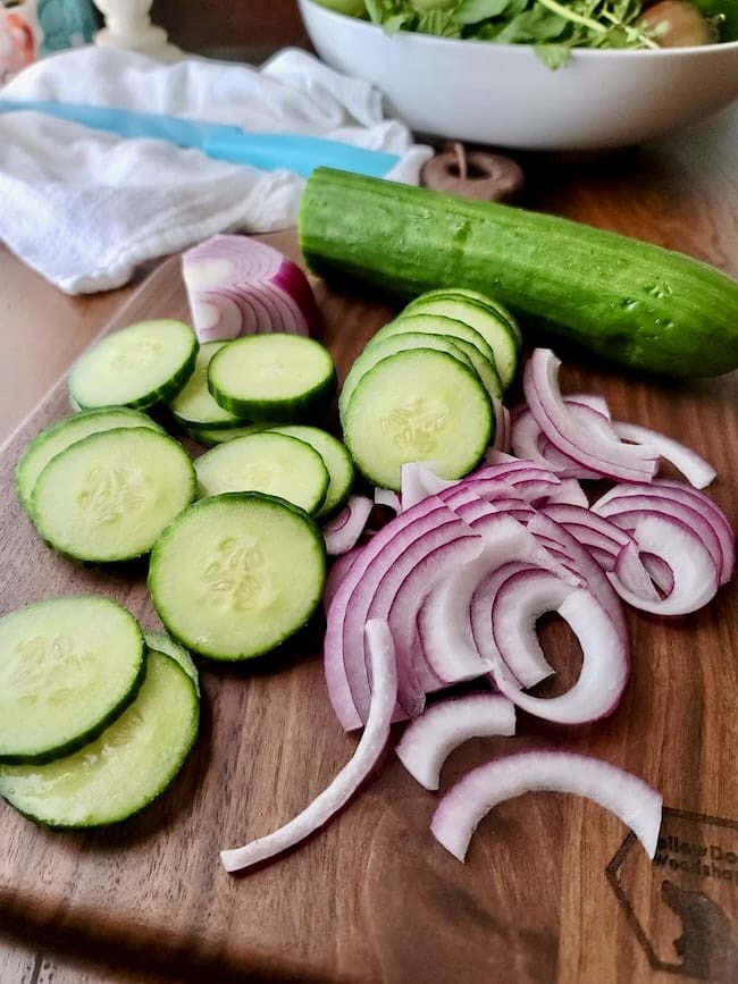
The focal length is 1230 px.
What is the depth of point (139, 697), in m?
0.335
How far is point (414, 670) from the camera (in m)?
0.348
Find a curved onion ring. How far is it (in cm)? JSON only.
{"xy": [546, 779], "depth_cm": 33.3}
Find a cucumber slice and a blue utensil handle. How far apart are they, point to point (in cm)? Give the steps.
Cucumber slice: pixel (237, 574), depth ≈ 35.4 cm
Blue utensil handle: pixel (295, 153), depth ≈ 56.5 cm
Difference across the image ≈ 18.0 cm
Depth difference = 56.5 - 35.4 = 21.1 cm
Straight-line distance = √(difference across the image² + depth difference²) = √(18.0² + 21.1²) = 27.7 cm
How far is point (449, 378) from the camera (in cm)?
40.0
